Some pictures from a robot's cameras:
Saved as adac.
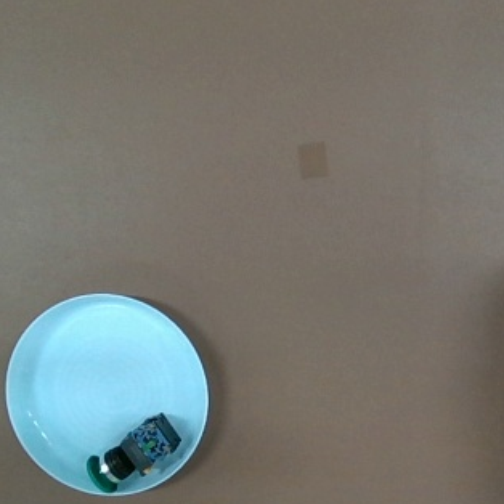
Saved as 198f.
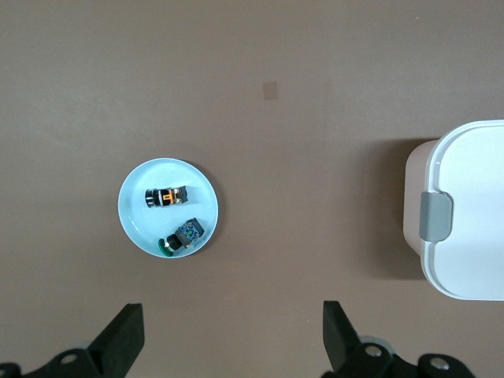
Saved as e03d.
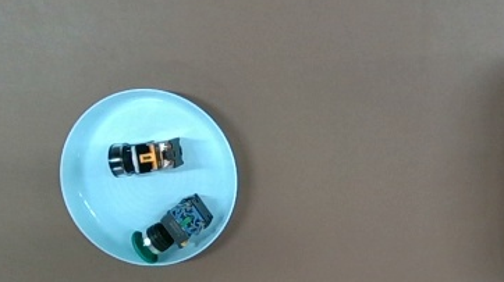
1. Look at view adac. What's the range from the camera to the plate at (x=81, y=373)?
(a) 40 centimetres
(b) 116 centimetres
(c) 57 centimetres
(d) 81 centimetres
(c)
